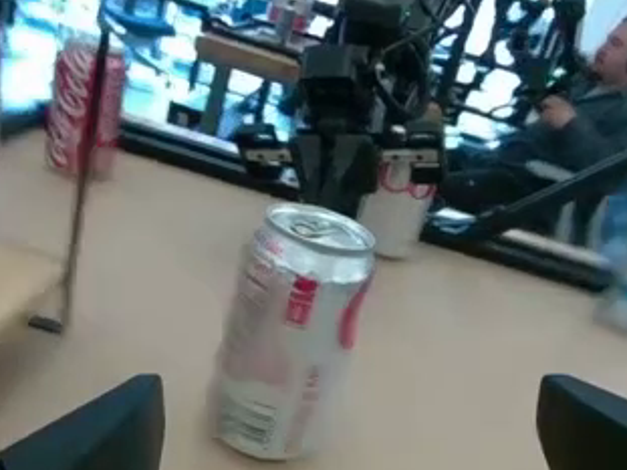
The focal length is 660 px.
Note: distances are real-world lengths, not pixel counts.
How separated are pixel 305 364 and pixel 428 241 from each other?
476 millimetres

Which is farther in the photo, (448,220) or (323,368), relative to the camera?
(448,220)

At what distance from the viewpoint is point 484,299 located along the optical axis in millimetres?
652

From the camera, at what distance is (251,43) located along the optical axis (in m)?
2.007

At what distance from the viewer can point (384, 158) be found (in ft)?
2.024

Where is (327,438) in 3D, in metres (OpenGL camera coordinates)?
(0.008, -0.119, -0.372)

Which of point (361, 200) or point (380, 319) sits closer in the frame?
point (380, 319)

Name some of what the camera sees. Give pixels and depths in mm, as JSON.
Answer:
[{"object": "table", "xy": [448, 386], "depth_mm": 471}]

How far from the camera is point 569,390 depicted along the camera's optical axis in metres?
0.098

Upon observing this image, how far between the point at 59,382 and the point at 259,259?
13.9cm

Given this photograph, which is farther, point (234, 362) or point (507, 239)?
point (507, 239)

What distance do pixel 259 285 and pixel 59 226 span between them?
0.971ft

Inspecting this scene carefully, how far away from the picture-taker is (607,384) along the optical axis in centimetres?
54.6

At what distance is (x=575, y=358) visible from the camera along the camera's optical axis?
580 millimetres

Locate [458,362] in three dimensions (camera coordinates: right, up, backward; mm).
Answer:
(114, -101, -511)

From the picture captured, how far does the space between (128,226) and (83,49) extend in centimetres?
16.8

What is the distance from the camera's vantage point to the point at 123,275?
1.599 feet

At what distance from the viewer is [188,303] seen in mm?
475
